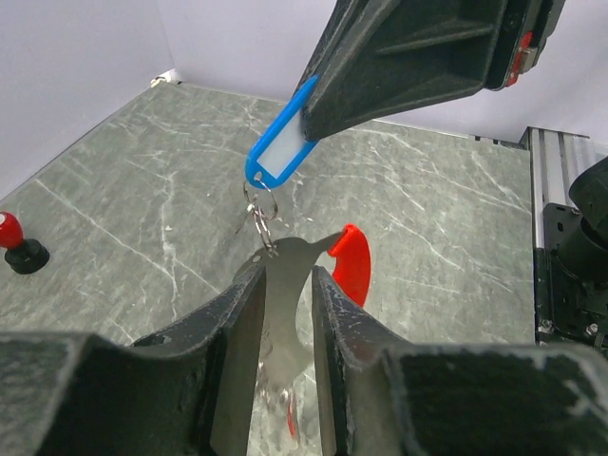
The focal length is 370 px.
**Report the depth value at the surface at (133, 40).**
about 69.5 centimeters

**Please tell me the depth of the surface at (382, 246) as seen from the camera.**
about 46.6 centimeters

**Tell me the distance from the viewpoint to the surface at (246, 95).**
about 71.6 centimeters

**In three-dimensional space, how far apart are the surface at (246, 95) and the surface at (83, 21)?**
about 28.6 centimeters

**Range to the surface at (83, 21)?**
about 59.4 centimeters

